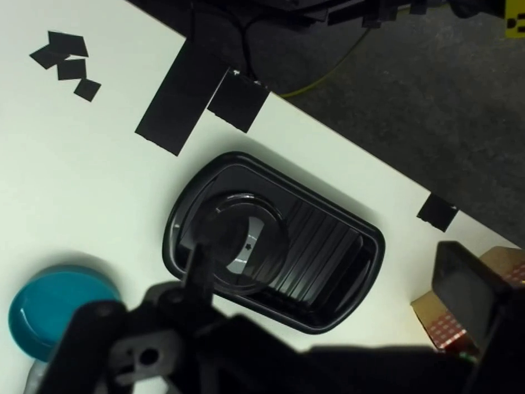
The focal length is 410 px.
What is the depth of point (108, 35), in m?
0.394
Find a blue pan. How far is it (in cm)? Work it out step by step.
Position in the image: (57, 308)
Opposite edges: (15, 341), (96, 271)
Size in pixels = sqrt((96 - 15)**2 + (341 - 271)**2) = 107 px
Physical size ~ 11.5 cm
Depth = focal length * physical size / size in pixels = 410 * 11.5 / 107 = 44.1 cm
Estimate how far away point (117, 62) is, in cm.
40.2
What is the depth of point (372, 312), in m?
0.527
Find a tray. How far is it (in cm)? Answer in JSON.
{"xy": [324, 246], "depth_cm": 47.8}
